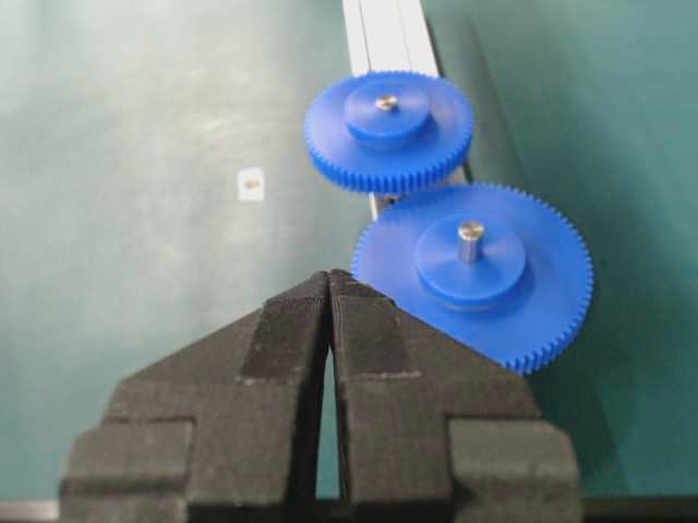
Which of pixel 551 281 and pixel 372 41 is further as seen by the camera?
pixel 372 41

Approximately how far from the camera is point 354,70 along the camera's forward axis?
0.52 meters

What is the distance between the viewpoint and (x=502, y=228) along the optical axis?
0.36m

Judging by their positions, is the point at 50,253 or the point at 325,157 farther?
the point at 50,253

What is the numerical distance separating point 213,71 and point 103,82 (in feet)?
0.30

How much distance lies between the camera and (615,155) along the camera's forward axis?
46.2 cm

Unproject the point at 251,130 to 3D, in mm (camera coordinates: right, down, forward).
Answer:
(-68, -104, 520)

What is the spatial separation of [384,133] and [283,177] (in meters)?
0.12

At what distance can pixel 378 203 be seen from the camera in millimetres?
434

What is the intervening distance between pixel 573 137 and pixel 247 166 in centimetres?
22.3

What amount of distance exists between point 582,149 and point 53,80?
0.42 m

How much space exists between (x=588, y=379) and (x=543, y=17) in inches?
12.59

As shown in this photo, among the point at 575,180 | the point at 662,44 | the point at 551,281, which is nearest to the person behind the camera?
the point at 551,281

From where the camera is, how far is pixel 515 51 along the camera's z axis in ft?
1.76

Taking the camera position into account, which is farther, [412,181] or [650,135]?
[650,135]

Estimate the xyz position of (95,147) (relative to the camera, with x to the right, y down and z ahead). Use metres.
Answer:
(-0.186, -0.093, 0.529)

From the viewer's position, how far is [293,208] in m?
0.47

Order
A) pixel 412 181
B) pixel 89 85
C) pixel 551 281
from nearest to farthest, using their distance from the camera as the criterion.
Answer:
pixel 551 281 → pixel 412 181 → pixel 89 85

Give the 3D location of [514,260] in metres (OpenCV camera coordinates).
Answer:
(0.082, -0.005, 0.343)

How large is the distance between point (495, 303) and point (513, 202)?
0.07m

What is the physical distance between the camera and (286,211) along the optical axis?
46.7 centimetres

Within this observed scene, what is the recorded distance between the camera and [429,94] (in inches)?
16.56

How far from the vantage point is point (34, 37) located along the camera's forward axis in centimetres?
63.1
